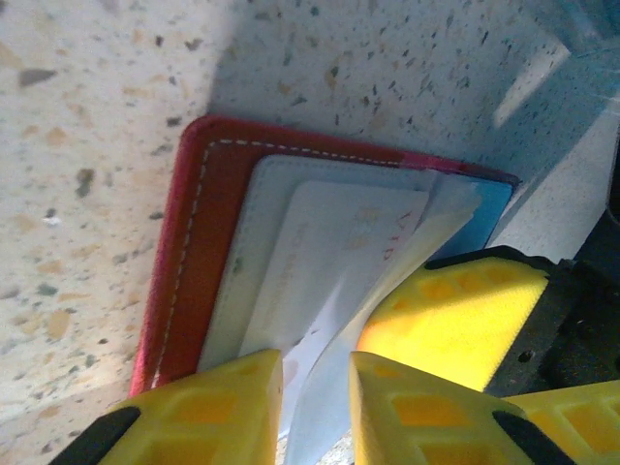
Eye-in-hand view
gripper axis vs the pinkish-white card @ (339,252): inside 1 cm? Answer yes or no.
no
